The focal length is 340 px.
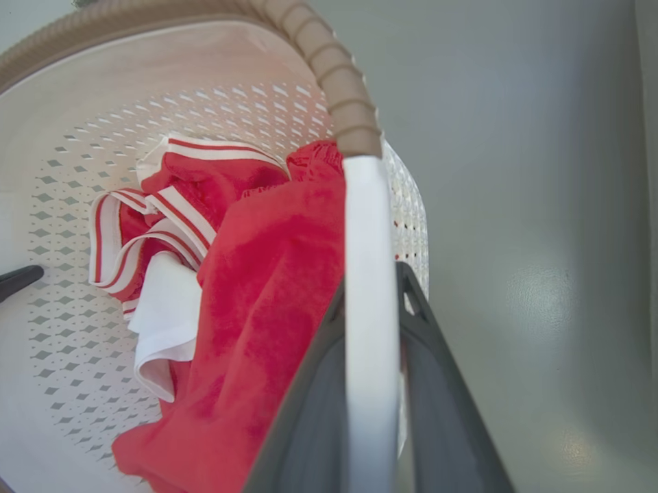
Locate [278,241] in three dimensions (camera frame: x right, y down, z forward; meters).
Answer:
(-0.021, -0.002, 0.145)

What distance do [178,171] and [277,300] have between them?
0.404 ft

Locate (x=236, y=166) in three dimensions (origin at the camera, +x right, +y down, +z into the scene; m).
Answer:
(-0.054, -0.047, 0.205)

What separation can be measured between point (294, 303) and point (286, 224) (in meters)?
0.033

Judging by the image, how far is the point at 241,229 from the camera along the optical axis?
5.94 inches

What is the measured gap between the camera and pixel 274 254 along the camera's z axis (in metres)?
0.147

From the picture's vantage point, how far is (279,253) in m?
0.146

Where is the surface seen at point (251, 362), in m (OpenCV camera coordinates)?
(-0.029, 0.044, 0.130)

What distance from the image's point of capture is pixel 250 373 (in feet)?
0.423

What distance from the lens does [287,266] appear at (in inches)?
5.45

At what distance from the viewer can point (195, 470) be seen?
12.8 centimetres

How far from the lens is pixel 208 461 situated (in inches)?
4.93

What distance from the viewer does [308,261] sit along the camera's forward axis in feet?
0.457

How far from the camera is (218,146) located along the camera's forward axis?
20.7 cm
